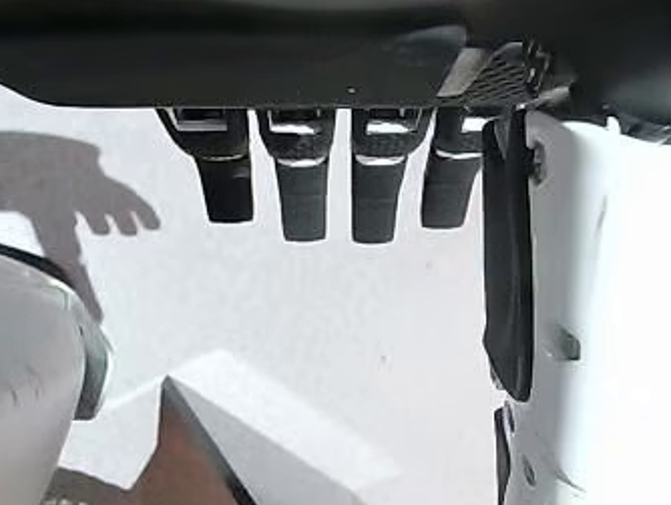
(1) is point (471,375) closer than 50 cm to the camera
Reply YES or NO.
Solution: NO
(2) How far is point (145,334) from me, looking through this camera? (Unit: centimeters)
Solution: The depth is 60.8 cm.
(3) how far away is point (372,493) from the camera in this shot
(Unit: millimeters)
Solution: Around 751 mm.
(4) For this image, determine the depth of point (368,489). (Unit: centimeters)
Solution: Estimated at 74.7 cm.
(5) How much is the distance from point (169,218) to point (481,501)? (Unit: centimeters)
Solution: Best guess: 55.3 cm.
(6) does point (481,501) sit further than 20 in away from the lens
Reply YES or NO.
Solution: YES
